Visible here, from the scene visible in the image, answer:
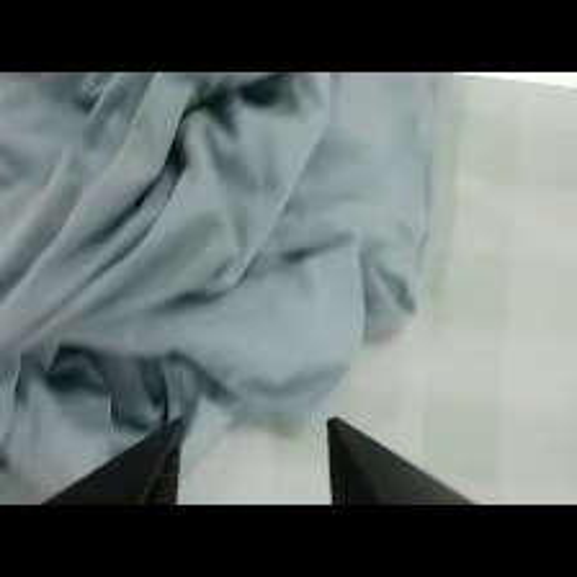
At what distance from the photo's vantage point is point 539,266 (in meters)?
0.331

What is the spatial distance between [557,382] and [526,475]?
5.3cm

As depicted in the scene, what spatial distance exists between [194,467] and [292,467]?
5.2 centimetres

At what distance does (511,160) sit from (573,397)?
0.451 ft

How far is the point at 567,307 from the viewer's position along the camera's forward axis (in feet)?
1.074

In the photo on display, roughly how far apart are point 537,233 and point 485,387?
0.306 ft

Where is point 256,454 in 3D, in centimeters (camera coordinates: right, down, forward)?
(0.3, 7.2, 31.7)

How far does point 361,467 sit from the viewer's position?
156mm

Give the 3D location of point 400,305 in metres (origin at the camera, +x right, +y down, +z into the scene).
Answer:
(0.083, -0.008, 0.326)

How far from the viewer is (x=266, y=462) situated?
0.317m

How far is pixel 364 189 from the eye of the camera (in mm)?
335

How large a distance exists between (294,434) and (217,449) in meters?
0.043

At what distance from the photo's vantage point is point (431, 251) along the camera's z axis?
1.093ft

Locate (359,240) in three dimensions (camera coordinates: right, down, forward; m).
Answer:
(0.061, -0.044, 0.329)

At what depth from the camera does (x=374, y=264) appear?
328 mm

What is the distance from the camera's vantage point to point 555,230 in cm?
33.4

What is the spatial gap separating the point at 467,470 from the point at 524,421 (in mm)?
41

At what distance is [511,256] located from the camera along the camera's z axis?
33.3 cm
